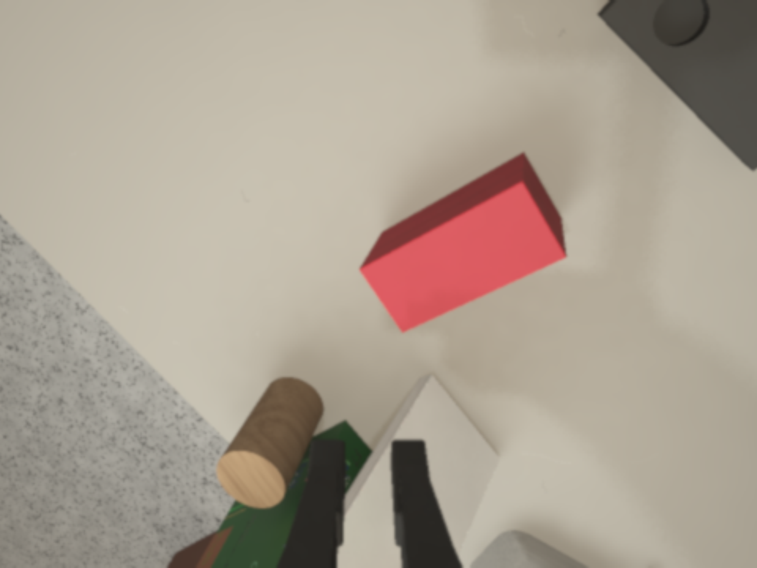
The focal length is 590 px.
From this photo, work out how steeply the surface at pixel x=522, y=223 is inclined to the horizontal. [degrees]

0 degrees

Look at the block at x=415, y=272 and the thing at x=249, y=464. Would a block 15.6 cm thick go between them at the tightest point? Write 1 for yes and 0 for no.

0

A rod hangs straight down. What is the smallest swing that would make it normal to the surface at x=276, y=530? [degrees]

90 degrees

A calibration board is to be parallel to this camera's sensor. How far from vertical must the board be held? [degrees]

61 degrees

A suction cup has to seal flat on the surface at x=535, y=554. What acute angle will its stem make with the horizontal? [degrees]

0 degrees

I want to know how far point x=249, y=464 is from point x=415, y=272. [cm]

12.6 cm

